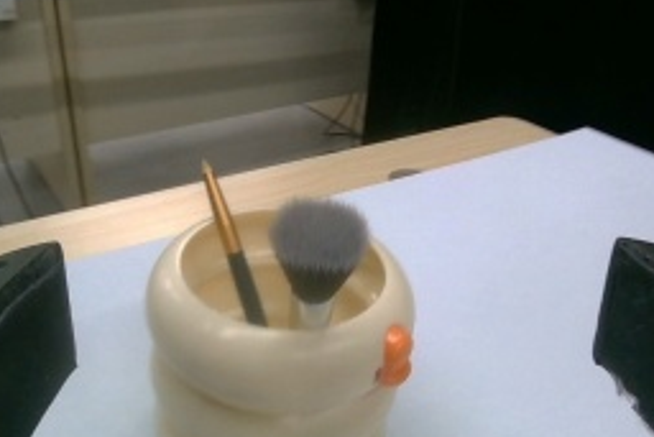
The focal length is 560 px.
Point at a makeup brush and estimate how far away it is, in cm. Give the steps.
Location: (318, 254)
Edges: (284, 272), (368, 241)
Size in the image = √((368 − 284)² + (272 − 241)²) = 90 px
Real size ≈ 2.4 cm
Distance = focal length × real size ÷ size in the image = 560 × 2.4 ÷ 90 = 14.9 cm
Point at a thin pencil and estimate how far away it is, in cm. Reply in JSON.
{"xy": [231, 241], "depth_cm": 22.9}
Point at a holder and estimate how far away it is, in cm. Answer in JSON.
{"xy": [279, 366], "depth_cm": 17.7}
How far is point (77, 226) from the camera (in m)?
0.44
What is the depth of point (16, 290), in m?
0.08
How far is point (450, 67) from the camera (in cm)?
151.4
